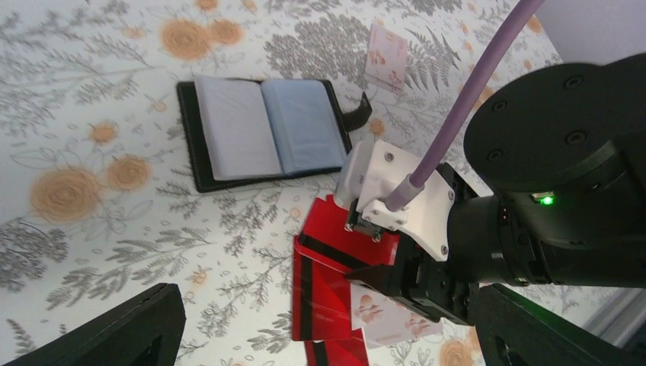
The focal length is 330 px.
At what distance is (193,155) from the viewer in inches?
10.85

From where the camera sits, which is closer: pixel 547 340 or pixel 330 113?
pixel 547 340

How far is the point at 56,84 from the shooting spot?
25.7 cm

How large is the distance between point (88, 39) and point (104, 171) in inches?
4.76

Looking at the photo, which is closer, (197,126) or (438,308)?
(438,308)

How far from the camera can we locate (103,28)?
0.938 ft

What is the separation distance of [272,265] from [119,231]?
4.63 inches

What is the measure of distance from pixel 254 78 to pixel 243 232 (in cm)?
15.5

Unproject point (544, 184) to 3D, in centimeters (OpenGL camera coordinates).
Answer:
(7.6, -0.1, -11.3)

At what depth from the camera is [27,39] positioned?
25.9 centimetres

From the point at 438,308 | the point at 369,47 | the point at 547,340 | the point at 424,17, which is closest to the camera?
the point at 547,340

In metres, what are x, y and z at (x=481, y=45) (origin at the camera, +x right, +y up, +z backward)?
(0.245, 0.212, -0.509)

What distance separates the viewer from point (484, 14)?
0.543m

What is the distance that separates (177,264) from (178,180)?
67mm

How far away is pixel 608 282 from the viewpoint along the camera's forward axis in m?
0.156

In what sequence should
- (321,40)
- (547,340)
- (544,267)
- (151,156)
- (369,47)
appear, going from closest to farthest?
(547,340) < (544,267) < (151,156) < (321,40) < (369,47)

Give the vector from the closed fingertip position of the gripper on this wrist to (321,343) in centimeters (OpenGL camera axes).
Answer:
(-0.5, -9.8, -17.5)

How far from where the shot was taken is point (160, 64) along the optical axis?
295 millimetres

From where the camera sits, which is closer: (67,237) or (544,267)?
(544,267)

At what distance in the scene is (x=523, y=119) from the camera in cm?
12.8

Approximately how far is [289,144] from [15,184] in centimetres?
20.1

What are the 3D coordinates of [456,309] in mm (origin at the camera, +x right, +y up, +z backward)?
(86, -83, -214)

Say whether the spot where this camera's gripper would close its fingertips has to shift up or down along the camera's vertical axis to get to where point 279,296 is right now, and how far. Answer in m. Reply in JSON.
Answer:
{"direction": "down", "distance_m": 0.059}

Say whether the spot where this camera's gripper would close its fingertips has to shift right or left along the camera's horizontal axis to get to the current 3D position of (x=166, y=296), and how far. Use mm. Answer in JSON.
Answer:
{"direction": "left", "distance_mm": 43}

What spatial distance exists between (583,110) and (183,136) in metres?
0.271

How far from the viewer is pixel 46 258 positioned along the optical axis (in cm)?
21.9

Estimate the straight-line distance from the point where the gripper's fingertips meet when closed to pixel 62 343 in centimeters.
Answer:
6.1
